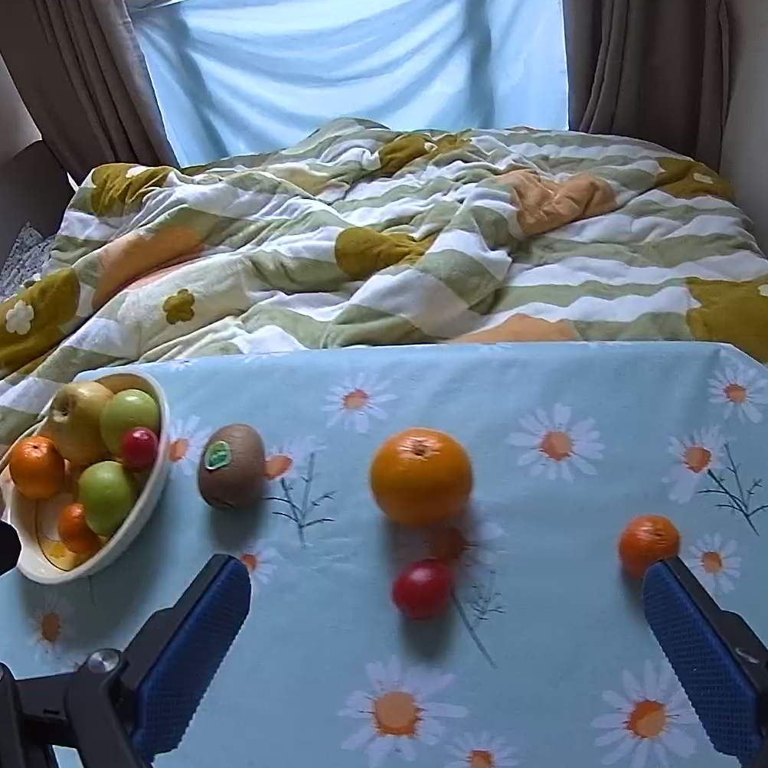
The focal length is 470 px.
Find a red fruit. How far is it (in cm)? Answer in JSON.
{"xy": [422, 588], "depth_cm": 23.5}
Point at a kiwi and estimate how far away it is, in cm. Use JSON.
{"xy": [234, 456], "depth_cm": 28.2}
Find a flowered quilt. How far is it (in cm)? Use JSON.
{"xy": [366, 232], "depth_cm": 71.3}
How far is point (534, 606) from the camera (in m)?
0.244
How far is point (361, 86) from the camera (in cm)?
113.9
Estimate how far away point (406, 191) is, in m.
0.892
